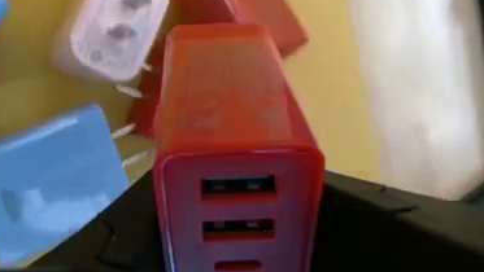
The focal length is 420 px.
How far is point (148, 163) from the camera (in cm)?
20.1
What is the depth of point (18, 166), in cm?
14.9
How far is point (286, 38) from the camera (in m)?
0.184
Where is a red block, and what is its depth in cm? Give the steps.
Pixel: (238, 170)
Endpoints: (153, 172), (322, 172)
Size in pixels = 322 − 153 = 169 px
Real size ≈ 2.8 cm
Depth = focal length × real size / size in pixels = 420 × 2.8 / 169 = 7.0 cm
